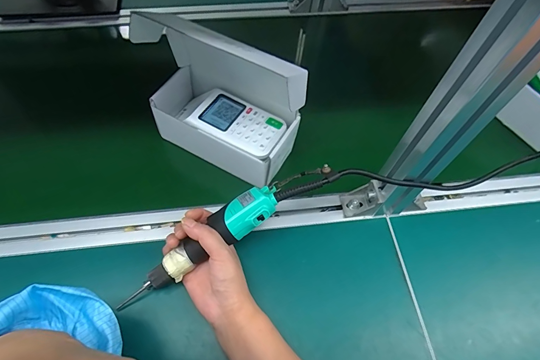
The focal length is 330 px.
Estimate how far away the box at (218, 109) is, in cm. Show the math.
Opposite edges: (128, 31), (305, 104)
Actual size parallel to the image plane ≈ 24.4 cm
Size in pixels = √((305 - 128)² + (104 - 31)²) = 191 px
Distance = focal length × actual size / size in pixels = 330 × 24.4 / 191 = 42.2 cm
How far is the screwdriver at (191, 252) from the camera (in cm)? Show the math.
Opposite edges: (116, 308), (274, 196)
Actual size parallel to the image plane ≈ 22.7 cm
Size in pixels = √((274 - 116)² + (308 - 196)²) = 194 px
Distance = focal length × actual size / size in pixels = 330 × 22.7 / 194 = 38.6 cm
